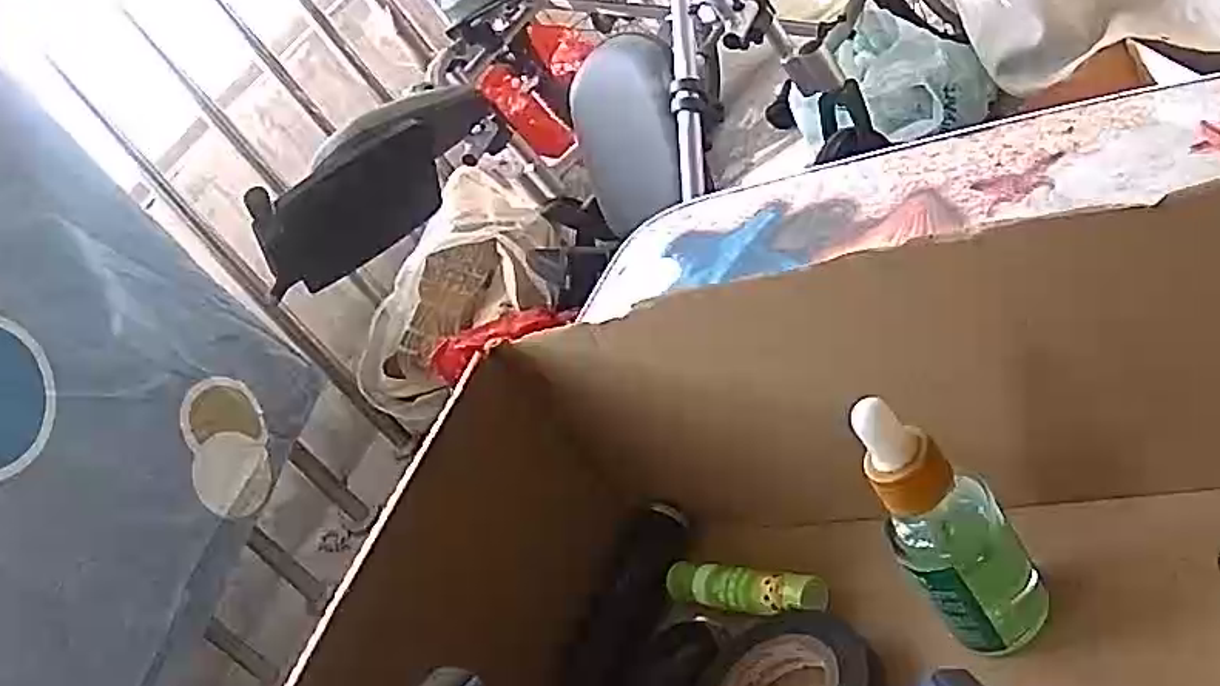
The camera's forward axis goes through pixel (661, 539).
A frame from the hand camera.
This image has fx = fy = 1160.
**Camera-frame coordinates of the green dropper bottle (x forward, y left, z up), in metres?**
(0.318, -0.072, -0.030)

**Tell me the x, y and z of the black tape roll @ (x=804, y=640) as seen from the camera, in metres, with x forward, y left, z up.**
(0.383, -0.037, -0.074)

